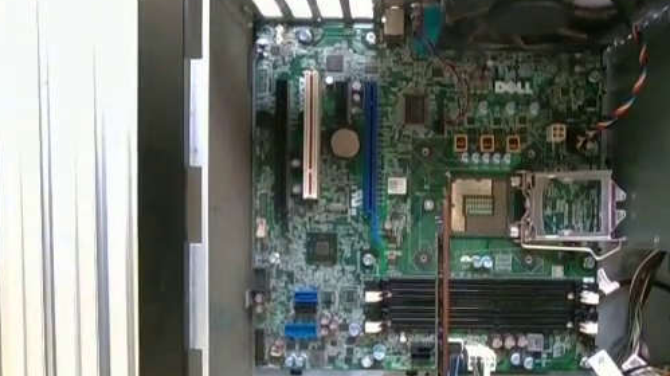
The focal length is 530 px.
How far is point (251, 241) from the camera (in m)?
0.371
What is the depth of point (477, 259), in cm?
37.0
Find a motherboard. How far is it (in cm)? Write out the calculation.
Pixel: (380, 133)
Endpoints: (425, 368), (432, 46)
Apparent size = √((432 − 425)² + (368 − 46)²) = 322 px
Real size ≈ 22.7 cm
Depth = focal length × real size / apparent size = 530 × 22.7 / 322 = 37.4 cm
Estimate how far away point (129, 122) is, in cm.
38.2
